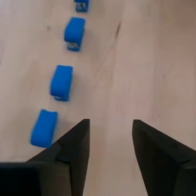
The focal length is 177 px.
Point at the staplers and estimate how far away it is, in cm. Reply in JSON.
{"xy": [44, 128], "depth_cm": 17.5}
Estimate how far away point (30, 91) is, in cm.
20.5
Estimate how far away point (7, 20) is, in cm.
23.1
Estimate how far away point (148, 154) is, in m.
0.081
